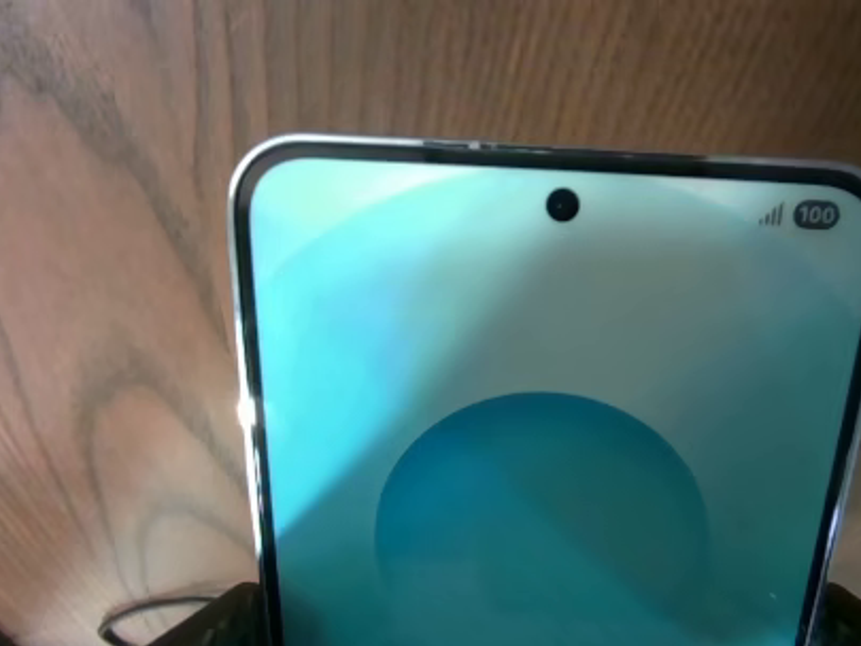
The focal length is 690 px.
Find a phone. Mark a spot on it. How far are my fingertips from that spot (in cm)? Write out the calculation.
Where the fingertips would meet: pixel (521, 628), depth: about 9.5 cm
Phone: pixel (558, 328), depth: about 7.5 cm
Ahead = object depth - fingertip depth = 7.5 - 9.5 = -2.0 cm
Right of the fingertips: about 0.4 cm
Down from the fingertips: about -4.0 cm
Straight-line distance = sqrt(ahead^2 + right^2 + down^2) = sqrt((-2.0)^2 + 0.4^2 + (-4.0)^2) = 4.5 cm
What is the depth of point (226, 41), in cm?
15.1
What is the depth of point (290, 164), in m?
0.07
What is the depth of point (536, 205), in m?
0.07
